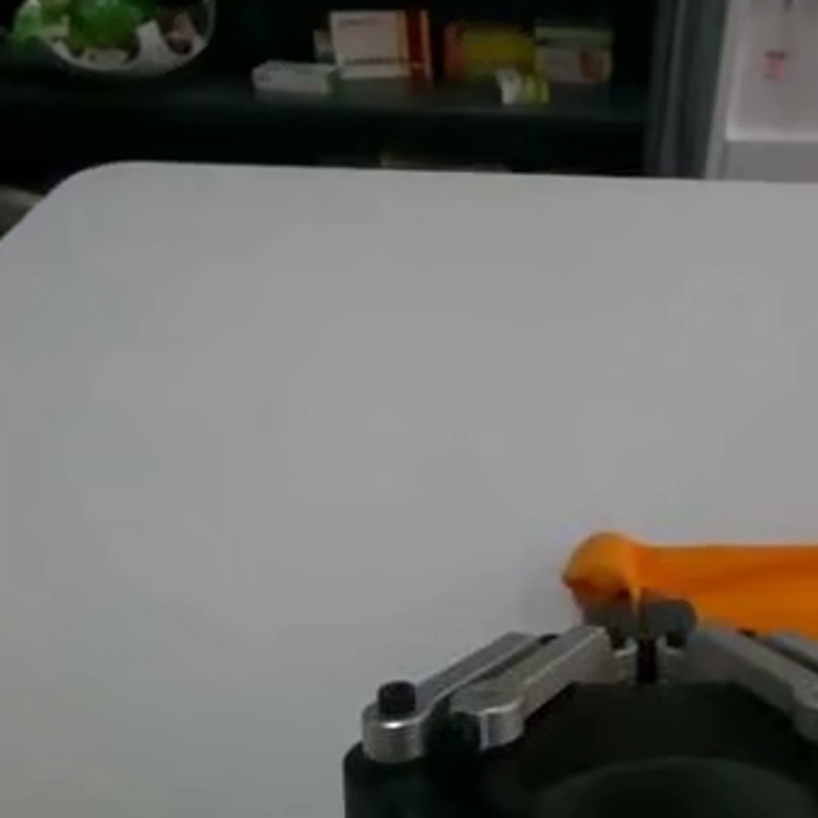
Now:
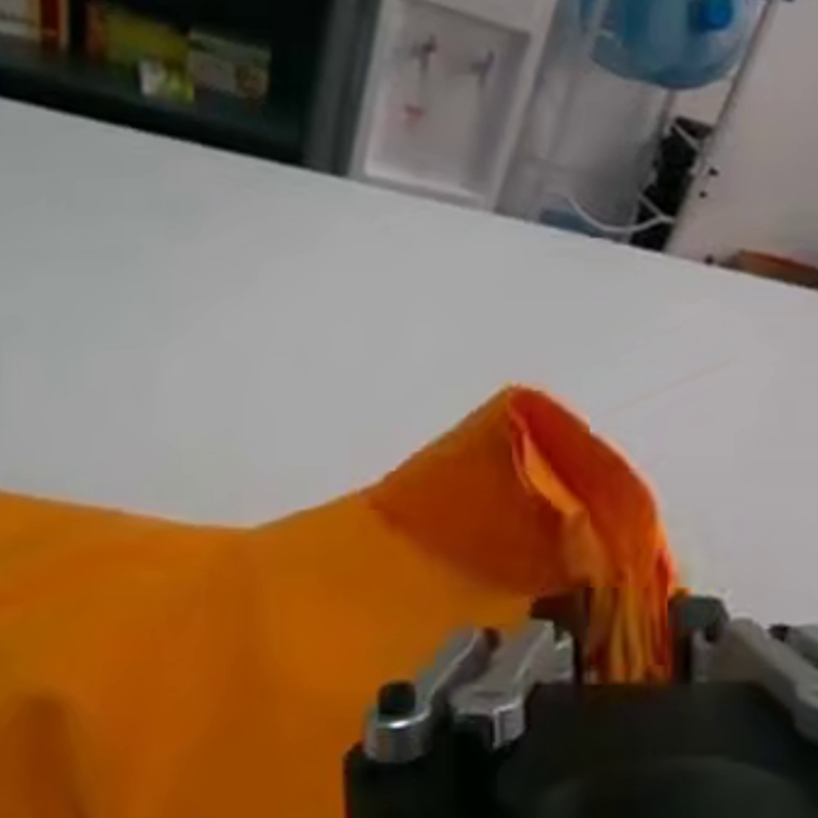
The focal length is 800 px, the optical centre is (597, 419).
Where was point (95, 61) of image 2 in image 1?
[456, 84]
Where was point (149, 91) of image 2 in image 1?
[508, 100]
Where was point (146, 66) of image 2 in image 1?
[503, 76]
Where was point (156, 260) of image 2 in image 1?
[757, 368]
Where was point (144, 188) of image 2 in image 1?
[685, 257]
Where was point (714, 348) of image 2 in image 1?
out of view
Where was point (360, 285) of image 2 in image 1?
out of view
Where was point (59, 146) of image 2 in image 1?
[577, 221]
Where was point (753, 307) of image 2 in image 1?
out of view
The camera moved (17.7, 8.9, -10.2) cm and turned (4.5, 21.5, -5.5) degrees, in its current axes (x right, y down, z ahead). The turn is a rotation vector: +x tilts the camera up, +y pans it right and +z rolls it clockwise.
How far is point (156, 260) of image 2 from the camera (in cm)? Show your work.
Same point in image 1: (757, 368)
Lens distortion: small
Without the rotation = (757, 368) rotated by (-4.5, -21.5, 5.5) degrees = (455, 433)
Disparity in x = 455 − 156 = 299 px
Pixels from centre = 455 − 597 = -142 px
Depth = (focal length × move right − pixels from centre × move ahead) ÷ disparity = (800 × 17.7 − (-142) × (-10.2)) ÷ 299 = (14160 − 1448.4) ÷ 299 = 12711.6 ÷ 299 = 42.5 cm
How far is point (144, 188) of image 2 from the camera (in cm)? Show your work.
Same point in image 1: (685, 257)
Lens distortion: small
Without the rotation = (685, 257) rotated by (-4.5, -21.5, 5.5) degrees = (393, 313)
Disparity in x = 393 − 144 = 249 px
Pixels from centre = 393 − 597 = -204 px
Depth = (focal length × move right − pixels from centre × move ahead) ÷ disparity = (800 × 17.7 − (-204) × (-10.2)) ÷ 249 = (14160 − 2080.8) ÷ 249 = 12079.2 ÷ 249 = 48.5 cm
